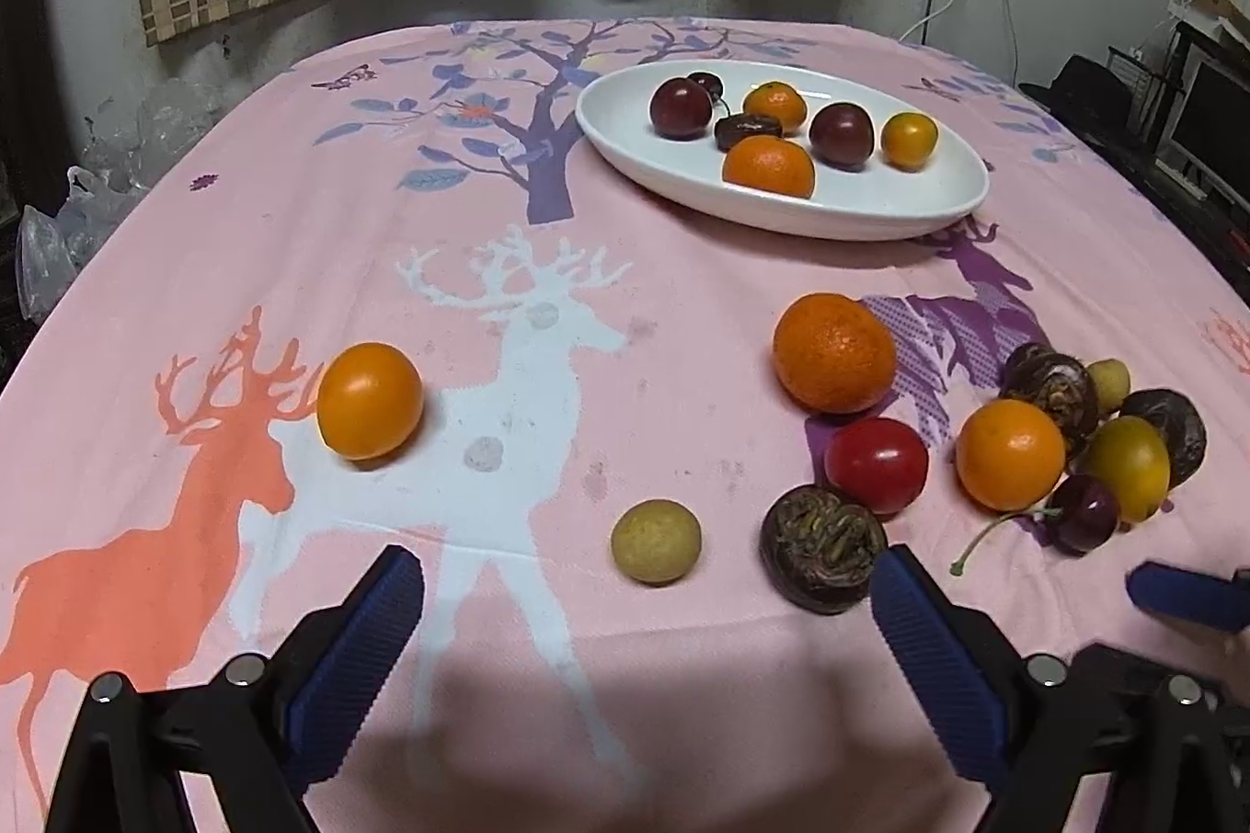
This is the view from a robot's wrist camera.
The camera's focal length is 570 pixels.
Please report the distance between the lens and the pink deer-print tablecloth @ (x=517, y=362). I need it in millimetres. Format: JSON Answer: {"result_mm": 204}
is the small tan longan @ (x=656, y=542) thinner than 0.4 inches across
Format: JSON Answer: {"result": false}
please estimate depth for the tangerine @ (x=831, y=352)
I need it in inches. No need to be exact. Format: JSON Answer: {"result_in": 7}
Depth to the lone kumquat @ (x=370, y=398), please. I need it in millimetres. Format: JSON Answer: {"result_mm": 159}
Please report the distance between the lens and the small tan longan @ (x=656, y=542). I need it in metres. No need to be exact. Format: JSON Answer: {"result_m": 0.14}
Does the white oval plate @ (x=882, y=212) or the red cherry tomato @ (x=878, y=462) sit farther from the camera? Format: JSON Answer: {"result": "white oval plate"}
